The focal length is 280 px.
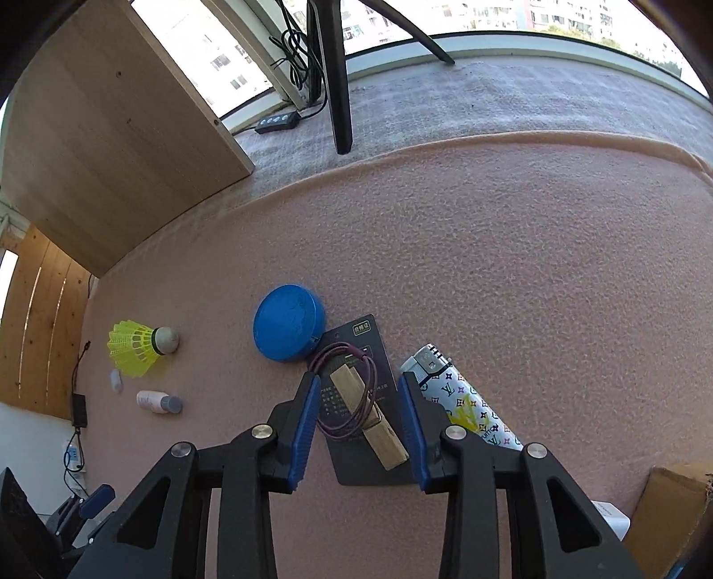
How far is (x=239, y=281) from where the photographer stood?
21.2 centimetres

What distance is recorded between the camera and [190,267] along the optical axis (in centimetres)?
25.2

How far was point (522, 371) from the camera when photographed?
0.120m

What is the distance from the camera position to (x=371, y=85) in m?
0.241

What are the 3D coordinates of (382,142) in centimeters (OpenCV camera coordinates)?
(2.1, -14.2, 20.3)

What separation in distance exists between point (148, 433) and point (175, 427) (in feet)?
0.228

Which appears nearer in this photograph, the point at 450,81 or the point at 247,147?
the point at 450,81

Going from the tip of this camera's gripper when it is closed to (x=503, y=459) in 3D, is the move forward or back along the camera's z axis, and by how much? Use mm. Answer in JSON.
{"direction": "back", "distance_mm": 65}

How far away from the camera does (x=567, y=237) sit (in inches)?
4.98

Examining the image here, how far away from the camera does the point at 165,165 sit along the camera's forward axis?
230 millimetres

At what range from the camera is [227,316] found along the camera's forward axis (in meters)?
0.206

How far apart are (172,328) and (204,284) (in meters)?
0.064

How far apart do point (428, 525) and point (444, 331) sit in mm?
111

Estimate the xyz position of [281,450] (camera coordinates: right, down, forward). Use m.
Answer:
(-0.022, 0.041, 0.071)

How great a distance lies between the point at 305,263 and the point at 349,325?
0.059 meters

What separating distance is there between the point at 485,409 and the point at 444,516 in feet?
0.214

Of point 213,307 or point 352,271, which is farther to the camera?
point 213,307

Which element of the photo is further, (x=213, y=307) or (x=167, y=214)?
(x=167, y=214)

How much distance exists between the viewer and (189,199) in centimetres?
28.2

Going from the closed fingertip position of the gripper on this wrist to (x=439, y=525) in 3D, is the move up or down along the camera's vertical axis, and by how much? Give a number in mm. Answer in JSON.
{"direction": "down", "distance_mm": 81}

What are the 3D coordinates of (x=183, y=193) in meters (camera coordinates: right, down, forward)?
(-0.218, -0.145, 0.272)

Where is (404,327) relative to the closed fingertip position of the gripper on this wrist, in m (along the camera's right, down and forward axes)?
(0.025, -0.027, 0.022)

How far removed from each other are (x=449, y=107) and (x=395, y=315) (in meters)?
0.201

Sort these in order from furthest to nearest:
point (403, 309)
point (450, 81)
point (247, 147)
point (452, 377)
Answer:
point (247, 147), point (450, 81), point (403, 309), point (452, 377)

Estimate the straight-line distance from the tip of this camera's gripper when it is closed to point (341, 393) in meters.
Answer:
0.016

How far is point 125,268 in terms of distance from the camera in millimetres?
354

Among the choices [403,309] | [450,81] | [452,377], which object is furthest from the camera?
[450,81]
